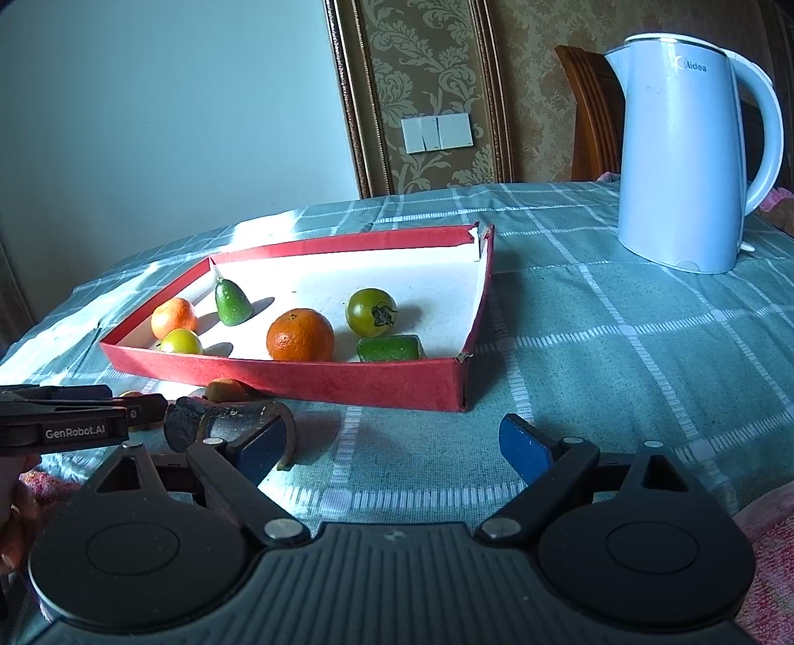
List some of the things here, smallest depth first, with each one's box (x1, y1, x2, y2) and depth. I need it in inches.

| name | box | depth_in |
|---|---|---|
| dark cylindrical object | [163, 397, 295, 468] | 5.8 |
| cut green cucumber | [357, 335, 425, 363] | 7.4 |
| small brown fruit | [204, 378, 247, 403] | 7.8 |
| green tomato | [346, 288, 397, 338] | 9.3 |
| green tomato | [160, 328, 203, 354] | 9.5 |
| small green avocado | [214, 267, 253, 326] | 11.7 |
| red shallow box | [100, 225, 495, 411] | 12.3 |
| wooden chair | [555, 45, 625, 181] | 30.3 |
| white wall switch | [401, 118, 425, 154] | 31.5 |
| white wall switch | [419, 116, 441, 151] | 31.6 |
| white wall switch | [451, 113, 473, 147] | 32.3 |
| white wall switch | [437, 114, 458, 149] | 32.6 |

